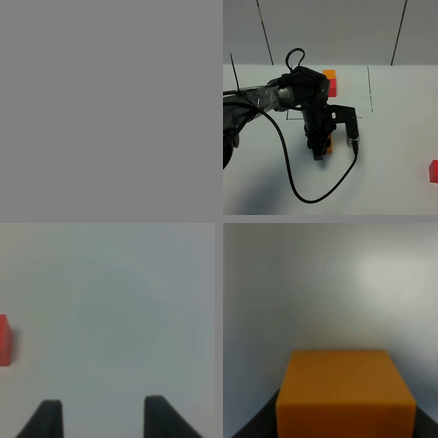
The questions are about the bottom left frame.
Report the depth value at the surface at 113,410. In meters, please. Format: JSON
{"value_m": 0.339}
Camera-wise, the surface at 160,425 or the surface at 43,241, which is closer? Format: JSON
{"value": "surface at 160,425"}
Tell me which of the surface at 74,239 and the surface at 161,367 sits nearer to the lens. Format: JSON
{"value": "surface at 161,367"}
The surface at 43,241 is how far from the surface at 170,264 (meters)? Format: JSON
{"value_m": 0.186}
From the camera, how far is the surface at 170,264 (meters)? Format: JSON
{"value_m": 0.442}
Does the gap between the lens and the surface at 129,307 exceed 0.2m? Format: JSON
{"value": true}
